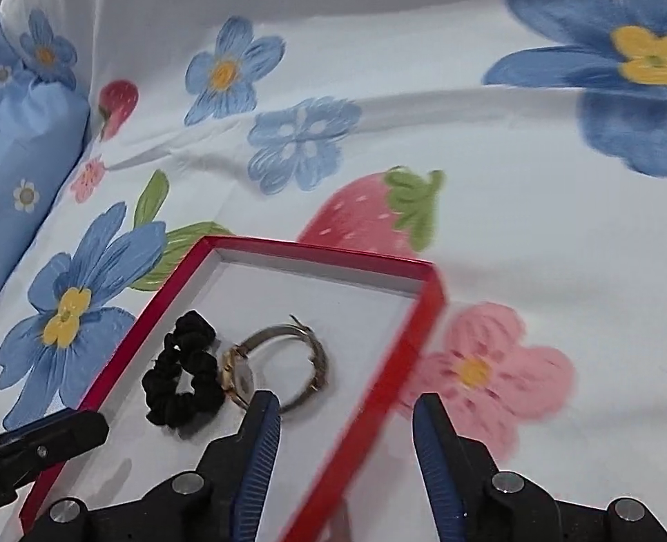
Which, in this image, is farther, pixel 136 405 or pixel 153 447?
pixel 136 405

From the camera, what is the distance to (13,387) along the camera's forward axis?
1.182 feet

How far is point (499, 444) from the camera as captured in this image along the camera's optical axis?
15.9 centimetres

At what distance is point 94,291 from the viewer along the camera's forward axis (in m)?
0.388

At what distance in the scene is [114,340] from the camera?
325 mm

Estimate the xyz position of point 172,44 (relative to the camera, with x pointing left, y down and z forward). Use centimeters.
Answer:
(20.2, -28.7, 45.4)

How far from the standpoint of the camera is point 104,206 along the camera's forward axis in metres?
0.478

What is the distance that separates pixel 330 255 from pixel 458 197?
85 millimetres

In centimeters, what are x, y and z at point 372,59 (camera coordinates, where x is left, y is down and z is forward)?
(-3.4, -19.2, 35.0)

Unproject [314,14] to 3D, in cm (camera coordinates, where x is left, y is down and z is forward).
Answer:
(2.0, -25.6, 37.0)

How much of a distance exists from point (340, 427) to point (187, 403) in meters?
0.100

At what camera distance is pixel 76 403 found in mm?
294

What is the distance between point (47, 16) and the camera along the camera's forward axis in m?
0.470

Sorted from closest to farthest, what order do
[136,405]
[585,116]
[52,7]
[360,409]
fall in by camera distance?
[360,409], [585,116], [136,405], [52,7]

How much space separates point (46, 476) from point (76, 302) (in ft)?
0.663

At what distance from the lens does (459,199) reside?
0.811ft

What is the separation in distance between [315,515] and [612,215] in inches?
8.29

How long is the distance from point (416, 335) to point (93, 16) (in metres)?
0.599

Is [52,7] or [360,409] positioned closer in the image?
[360,409]

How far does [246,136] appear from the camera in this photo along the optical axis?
14.89 inches

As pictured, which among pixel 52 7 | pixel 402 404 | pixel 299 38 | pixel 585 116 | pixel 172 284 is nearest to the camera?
pixel 402 404

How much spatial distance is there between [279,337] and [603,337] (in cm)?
18.1

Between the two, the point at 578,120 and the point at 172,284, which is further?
the point at 172,284
